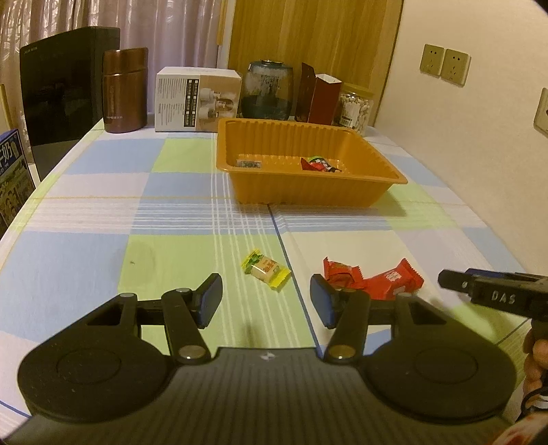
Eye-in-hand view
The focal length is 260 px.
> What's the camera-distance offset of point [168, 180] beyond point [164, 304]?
28.3 centimeters
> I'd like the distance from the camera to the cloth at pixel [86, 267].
21.8 centimeters
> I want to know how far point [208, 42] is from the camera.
115.3 centimeters
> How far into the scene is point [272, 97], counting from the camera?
55.6 centimeters
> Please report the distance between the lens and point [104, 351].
5.1 centimeters
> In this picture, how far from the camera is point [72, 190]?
31.1 centimeters
